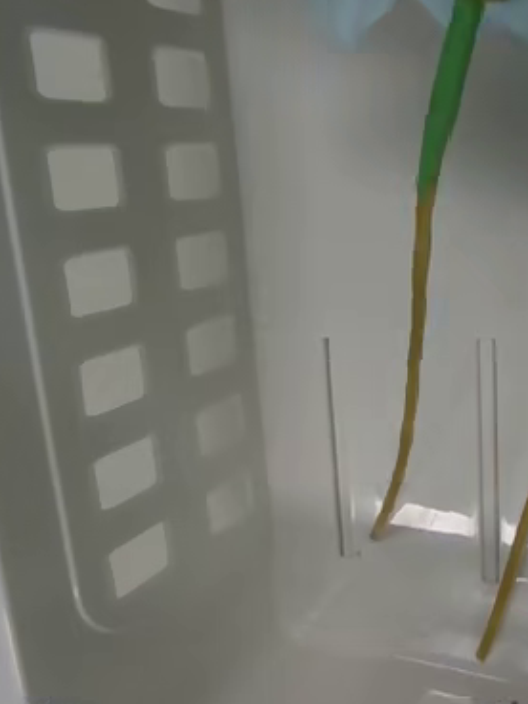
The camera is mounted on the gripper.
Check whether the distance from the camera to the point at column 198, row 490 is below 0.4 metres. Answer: Yes.
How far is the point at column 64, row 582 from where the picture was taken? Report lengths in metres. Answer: The point at column 64, row 582 sits about 0.185 metres away.
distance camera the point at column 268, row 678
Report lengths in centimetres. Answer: Its depth is about 24.0 centimetres.
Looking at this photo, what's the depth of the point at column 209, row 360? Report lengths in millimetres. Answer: Close to 227 millimetres.
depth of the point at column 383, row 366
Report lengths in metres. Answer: Maybe 0.224 metres.
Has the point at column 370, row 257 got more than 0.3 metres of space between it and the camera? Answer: No.
